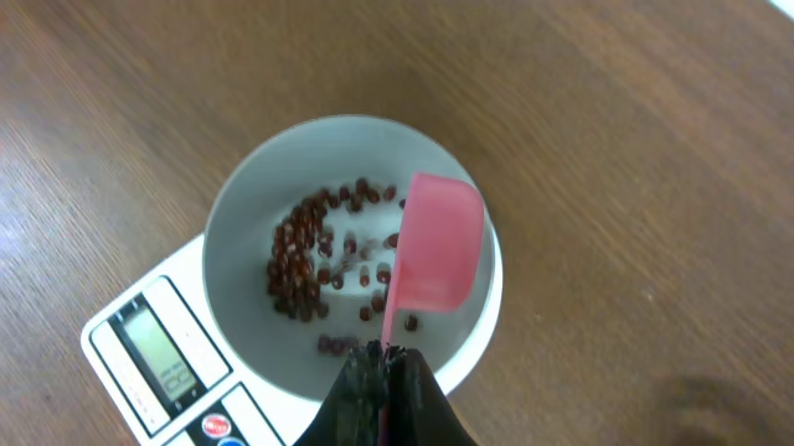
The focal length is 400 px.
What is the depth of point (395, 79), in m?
0.284
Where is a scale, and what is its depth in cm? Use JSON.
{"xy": [191, 398], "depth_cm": 21.1}
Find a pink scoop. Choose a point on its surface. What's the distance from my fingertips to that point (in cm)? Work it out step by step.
Where the fingertips would meet: at (392, 370), depth ≈ 9.5 cm
Pink scoop: at (439, 243), depth ≈ 11.4 cm
Ahead = object depth − fingertip depth = 11.4 − 9.5 = 1.9 cm
Right of the fingertips ≈ 1.3 cm
Down from the fingertips ≈ -2.9 cm
Distance = √(ahead² + right² + down²) = √(1.9² + 1.3² + (-2.9)²) = 3.7 cm
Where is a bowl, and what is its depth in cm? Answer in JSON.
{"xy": [338, 149], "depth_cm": 19.5}
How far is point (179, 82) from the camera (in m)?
0.277
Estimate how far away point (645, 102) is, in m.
0.287
